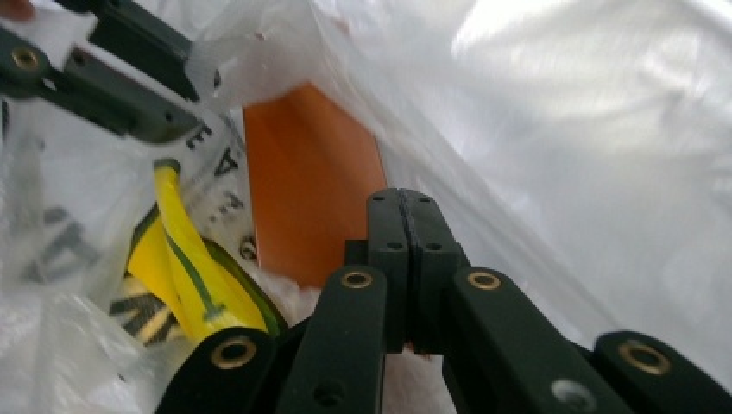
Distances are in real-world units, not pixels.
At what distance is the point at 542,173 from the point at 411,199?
0.121 m

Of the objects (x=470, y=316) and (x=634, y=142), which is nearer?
(x=470, y=316)

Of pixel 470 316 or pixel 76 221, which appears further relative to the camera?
pixel 76 221

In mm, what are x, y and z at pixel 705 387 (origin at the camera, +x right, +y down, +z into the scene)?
(46, 24, 51)

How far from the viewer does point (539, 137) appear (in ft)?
0.668

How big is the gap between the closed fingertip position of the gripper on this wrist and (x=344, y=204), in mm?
29

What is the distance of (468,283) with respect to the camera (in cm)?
6.9

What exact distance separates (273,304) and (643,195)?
0.635ft

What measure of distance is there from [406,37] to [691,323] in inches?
7.81

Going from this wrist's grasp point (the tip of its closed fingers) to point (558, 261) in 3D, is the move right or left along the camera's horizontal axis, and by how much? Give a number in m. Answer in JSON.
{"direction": "right", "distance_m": 0.084}

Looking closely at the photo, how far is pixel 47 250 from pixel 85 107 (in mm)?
85

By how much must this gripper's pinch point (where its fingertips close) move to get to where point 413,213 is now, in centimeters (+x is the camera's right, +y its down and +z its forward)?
(0.3, -0.5, -1.7)

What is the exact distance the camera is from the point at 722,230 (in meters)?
0.179

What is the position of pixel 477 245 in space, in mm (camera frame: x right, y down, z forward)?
(54, 19, 180)

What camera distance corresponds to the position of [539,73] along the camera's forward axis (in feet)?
0.696

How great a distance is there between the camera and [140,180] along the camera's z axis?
176 mm

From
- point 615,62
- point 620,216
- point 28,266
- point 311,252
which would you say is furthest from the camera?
point 615,62

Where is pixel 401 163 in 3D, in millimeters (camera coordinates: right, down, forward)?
(18, -22, 187)

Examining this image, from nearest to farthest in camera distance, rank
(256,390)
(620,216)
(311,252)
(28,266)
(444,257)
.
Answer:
(256,390) → (444,257) → (311,252) → (28,266) → (620,216)

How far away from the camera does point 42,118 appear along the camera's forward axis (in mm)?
189

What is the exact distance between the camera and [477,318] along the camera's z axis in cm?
6.0

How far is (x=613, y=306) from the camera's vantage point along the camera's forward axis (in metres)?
0.172

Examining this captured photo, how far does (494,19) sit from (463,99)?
68 millimetres

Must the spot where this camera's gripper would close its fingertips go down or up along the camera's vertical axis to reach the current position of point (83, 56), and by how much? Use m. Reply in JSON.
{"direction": "up", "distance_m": 0.050}

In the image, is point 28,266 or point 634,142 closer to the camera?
point 28,266

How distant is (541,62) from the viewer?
214 millimetres

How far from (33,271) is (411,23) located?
228 mm
